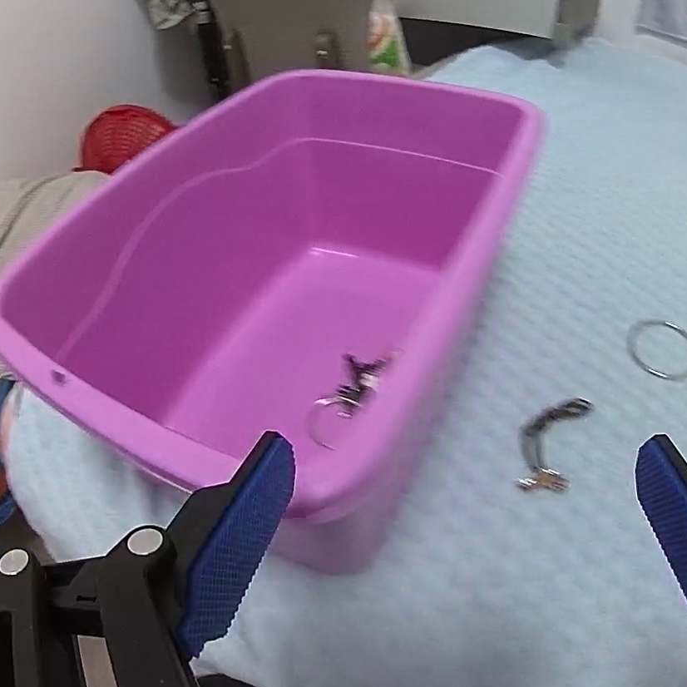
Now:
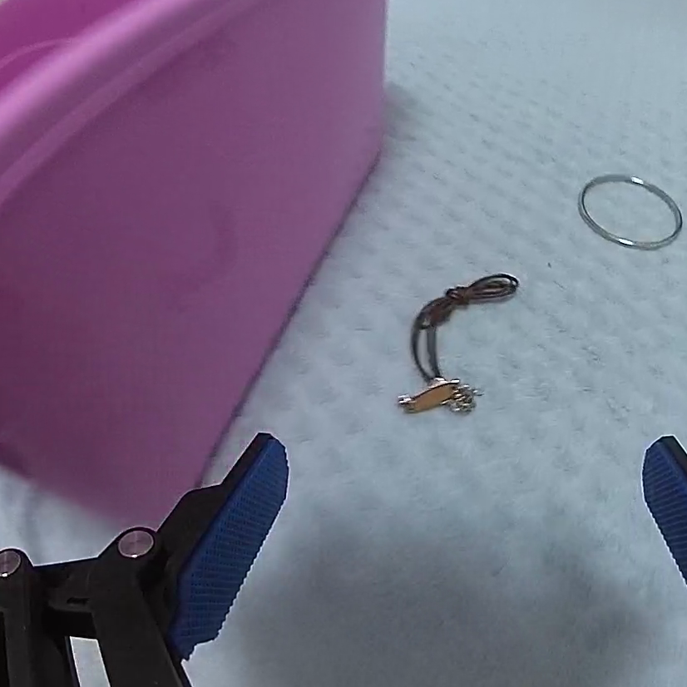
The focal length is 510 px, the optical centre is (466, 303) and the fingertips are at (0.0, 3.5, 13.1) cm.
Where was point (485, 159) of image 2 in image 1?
[561, 305]
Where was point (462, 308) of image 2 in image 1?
[553, 422]
